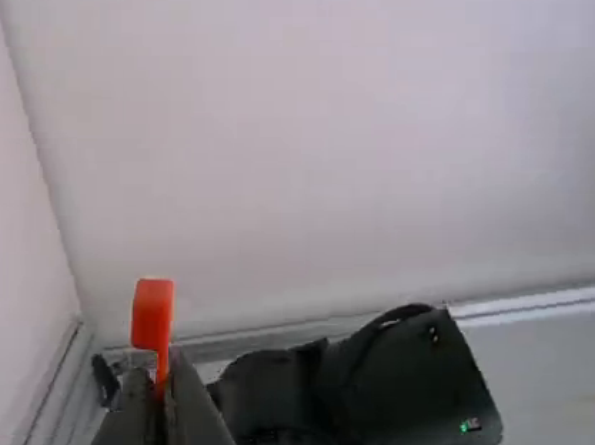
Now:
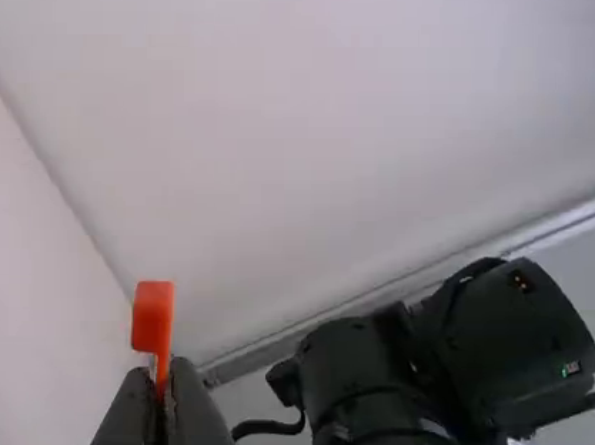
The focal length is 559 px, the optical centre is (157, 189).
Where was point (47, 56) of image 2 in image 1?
[64, 3]
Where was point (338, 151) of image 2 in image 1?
[313, 186]
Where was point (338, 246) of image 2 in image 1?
[284, 274]
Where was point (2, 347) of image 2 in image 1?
out of view
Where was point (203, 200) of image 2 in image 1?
[171, 192]
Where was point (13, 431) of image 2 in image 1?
out of view
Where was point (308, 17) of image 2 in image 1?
[327, 50]
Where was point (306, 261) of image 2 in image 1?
[249, 280]
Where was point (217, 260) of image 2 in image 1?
[166, 254]
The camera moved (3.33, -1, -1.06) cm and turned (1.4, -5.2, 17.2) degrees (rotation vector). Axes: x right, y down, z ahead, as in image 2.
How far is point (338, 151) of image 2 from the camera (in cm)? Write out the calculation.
In image 1: (313, 186)
Lens distortion: small
With the camera's turn undone = (313, 186) rotated by (-1.4, 5.2, -17.2) degrees = (362, 145)
Parallax in x = 362 − 338 = 24 px
Pixels from centre = 362 − 157 = 205 px
Depth = (focal length × move right − pixels from centre × move ahead) ÷ parallax = (559 × 3.33 − 205 × (-1.06)) ÷ 24 = (1861.47 − (-217.3)) ÷ 24 = 2078.77 ÷ 24 = 86.6 cm
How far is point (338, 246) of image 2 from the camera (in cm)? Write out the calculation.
In image 1: (284, 274)
Lens distortion: small
With the camera's turn undone = (284, 274) rotated by (-1.4, 5.2, -17.2) degrees = (361, 240)
Parallax in x = 361 − 338 = 23 px
Pixels from centre = 361 − 157 = 204 px
Depth = (focal length × move right − pixels from centre × move ahead) ÷ parallax = (559 × 3.33 − 204 × (-1.06)) ÷ 23 = (1861.47 − (-216.24)) ÷ 23 = 2077.71 ÷ 23 = 90.3 cm
